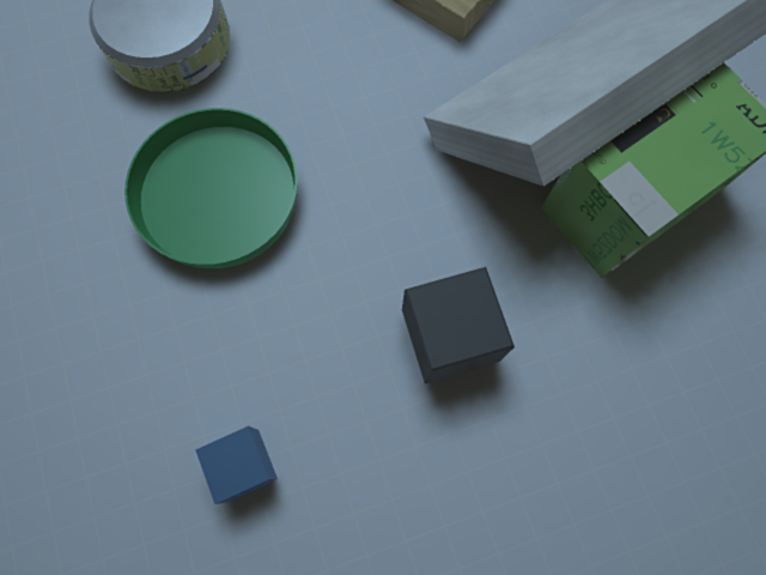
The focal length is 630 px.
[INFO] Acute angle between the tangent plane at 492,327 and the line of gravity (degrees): 90°
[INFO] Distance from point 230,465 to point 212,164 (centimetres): 19.2 centimetres
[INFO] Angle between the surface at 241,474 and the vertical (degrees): 90°
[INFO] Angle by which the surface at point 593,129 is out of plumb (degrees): 45°
